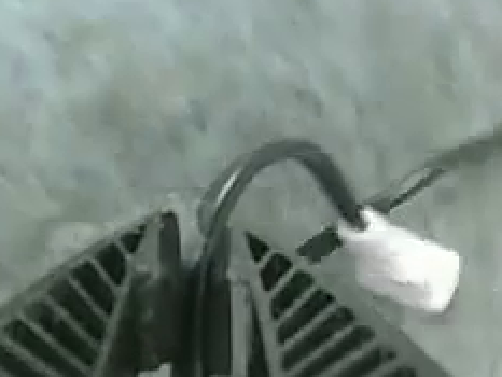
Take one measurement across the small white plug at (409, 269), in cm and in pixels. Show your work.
Physical size ≈ 3.5 cm
Edges: (337, 232), (454, 292)
Size in the image = √((454 − 337)² + (292 − 232)²) = 131 px
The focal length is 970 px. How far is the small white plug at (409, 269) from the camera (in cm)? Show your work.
Depth = focal length × physical size ÷ size in the image = 970 × 3.5 ÷ 131 = 25.9 cm
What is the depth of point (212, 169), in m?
0.244
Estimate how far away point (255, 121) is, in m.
0.252
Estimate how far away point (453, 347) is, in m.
0.248
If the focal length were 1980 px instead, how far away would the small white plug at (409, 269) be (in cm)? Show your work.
Depth = focal length × physical size ÷ size in the image = 1980 × 3.5 ÷ 131 = 52.9 cm
